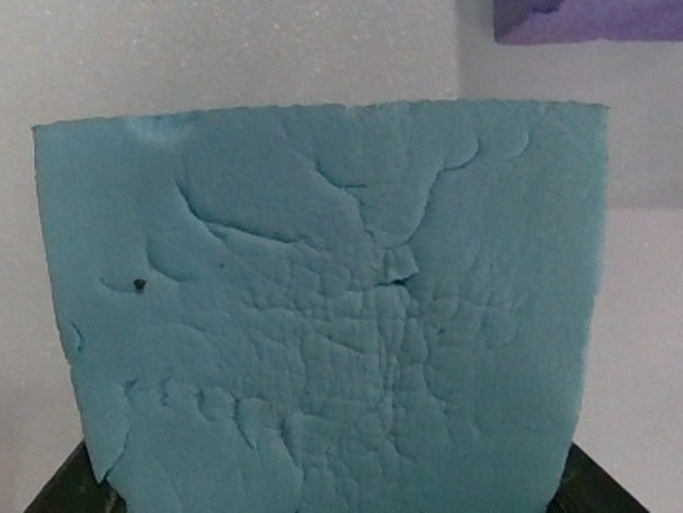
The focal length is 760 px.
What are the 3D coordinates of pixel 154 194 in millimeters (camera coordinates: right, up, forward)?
(-18, 6, 73)

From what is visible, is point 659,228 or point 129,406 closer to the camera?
point 129,406

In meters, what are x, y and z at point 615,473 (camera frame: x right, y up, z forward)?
(0.063, -0.050, 0.185)

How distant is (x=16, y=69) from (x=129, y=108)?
0.026 metres

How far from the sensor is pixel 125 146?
0.236 ft

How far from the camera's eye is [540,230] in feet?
0.250

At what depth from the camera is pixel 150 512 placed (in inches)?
3.01

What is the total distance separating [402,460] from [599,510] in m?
0.020

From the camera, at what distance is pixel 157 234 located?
7.3 cm

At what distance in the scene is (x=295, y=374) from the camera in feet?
0.249

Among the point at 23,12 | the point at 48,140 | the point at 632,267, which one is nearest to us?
the point at 48,140

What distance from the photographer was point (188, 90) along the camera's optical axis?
0.167 meters

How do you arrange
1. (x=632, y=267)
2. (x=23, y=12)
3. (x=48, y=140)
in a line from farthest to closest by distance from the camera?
(x=632, y=267)
(x=23, y=12)
(x=48, y=140)

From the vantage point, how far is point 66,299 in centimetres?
7.3

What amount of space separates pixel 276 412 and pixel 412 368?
0.56 inches

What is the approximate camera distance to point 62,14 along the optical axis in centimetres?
16.2

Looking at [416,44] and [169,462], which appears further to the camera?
[416,44]

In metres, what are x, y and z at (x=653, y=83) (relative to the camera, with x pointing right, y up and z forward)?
(0.073, 0.041, 0.185)

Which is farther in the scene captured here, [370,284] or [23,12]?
[23,12]

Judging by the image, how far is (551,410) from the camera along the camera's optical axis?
0.079 meters
